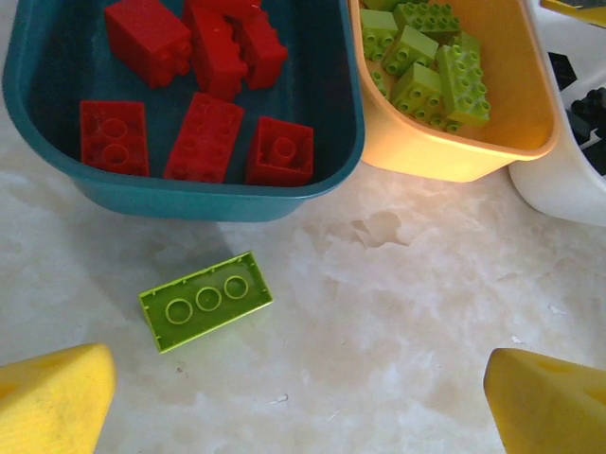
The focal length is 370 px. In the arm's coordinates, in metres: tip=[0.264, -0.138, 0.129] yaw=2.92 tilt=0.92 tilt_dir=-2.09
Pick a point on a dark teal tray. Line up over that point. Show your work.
Dark teal tray: at (60, 65)
Spot straight below the gripper: (220, 377)
Offset right in the picture ≈ -0.102 m
Offset up in the picture ≈ 0.148 m
Picture right, in the arm's axes = (cos(yaw), sin(yaw)) = (cos(2.92), sin(2.92)) = (-0.976, 0.220)
Picture up, in the arm's axes = (-sin(yaw), cos(yaw)) = (-0.220, -0.976)
Move = offset right × picture right + offset up × picture up = -0.102 × (-0.976, 0.220) + 0.148 × (-0.220, -0.976) = (0.067, -0.167) m
Goal = tip + move = (0.264, -0.138) + (0.067, -0.167) = (0.331, -0.305) m
Length of the move = √(0.067² + (-0.167)²) = 0.180 m
Lined up already (within 0.02 m)? 0.180 ≥ 0.02, so no
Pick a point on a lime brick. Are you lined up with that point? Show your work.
Lime brick: at (413, 47)
Spot straight below the gripper: (220, 377)
Offset right in the picture ≈ 0.121 m
Offset up in the picture ≈ 0.240 m
Picture right, in the arm's axes = (cos(yaw), sin(yaw)) = (cos(2.92), sin(2.92)) = (-0.976, 0.220)
Picture up, in the arm's axes = (-sin(yaw), cos(yaw)) = (-0.220, -0.976)
Move = offset right × picture right + offset up × picture up = 0.121 × (-0.976, 0.220) + 0.240 × (-0.220, -0.976) = (-0.171, -0.208) m
Goal = tip + move = (0.264, -0.138) + (-0.171, -0.208) = (0.093, -0.346) m
Length of the move = √((-0.171)² + (-0.208)²) = 0.269 m
Lined up (within 0.02 m)? 0.269 ≥ 0.02, so no
